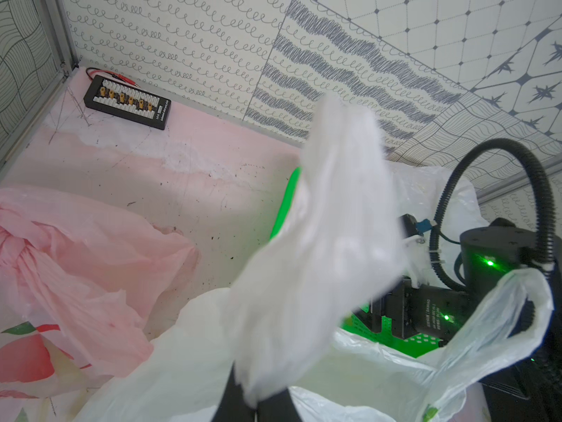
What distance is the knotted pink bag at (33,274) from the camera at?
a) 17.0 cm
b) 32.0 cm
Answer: a
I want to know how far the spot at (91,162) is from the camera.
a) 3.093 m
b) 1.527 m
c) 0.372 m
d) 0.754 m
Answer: c
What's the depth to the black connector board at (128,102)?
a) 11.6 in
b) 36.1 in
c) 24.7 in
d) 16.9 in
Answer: d
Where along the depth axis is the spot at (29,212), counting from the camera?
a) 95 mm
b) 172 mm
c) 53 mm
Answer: b
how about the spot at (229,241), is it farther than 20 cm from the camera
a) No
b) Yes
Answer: b
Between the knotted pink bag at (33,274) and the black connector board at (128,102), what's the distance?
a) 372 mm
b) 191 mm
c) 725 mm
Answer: a
